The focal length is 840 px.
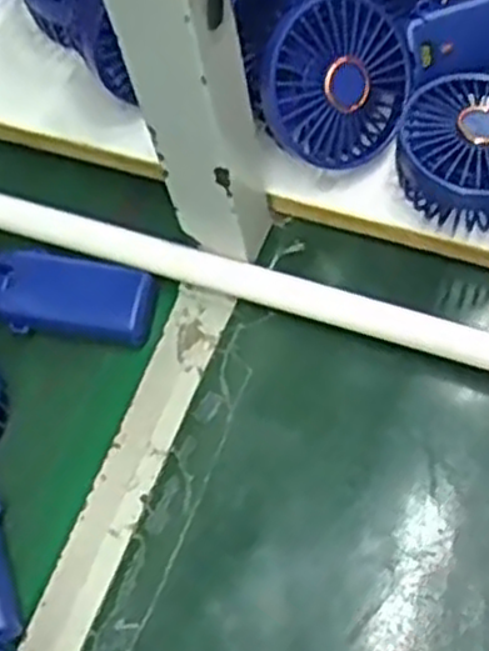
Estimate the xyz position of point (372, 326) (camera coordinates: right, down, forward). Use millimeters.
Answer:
(73, 1, 479)

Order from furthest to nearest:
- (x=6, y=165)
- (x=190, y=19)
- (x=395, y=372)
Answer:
(x=6, y=165) → (x=395, y=372) → (x=190, y=19)

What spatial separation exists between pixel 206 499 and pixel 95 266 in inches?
6.17

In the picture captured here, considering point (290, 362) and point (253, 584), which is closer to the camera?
point (253, 584)

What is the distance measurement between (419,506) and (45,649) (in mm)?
209

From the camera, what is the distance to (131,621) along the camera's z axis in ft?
1.39

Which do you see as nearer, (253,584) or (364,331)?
(253,584)

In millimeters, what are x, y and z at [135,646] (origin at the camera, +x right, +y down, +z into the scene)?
(-56, 163, 417)

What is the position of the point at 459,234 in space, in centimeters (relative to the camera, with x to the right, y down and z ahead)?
(12.3, -5.1, 48.2)

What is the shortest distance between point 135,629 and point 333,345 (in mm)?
191

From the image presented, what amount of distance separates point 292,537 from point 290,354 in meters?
0.11

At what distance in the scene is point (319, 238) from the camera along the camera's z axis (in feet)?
1.71

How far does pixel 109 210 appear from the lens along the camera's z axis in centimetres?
56.8

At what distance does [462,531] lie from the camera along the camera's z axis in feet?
1.41

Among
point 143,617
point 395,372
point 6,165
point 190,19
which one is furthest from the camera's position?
point 6,165

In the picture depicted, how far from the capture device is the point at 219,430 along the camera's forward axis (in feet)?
1.54

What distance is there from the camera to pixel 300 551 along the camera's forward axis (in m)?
0.43

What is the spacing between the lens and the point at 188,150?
42.6cm

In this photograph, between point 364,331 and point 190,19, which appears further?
point 364,331

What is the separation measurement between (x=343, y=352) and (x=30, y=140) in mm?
238

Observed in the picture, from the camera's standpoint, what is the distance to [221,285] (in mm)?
503

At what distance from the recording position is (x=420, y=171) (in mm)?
459

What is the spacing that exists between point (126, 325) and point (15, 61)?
0.20 metres
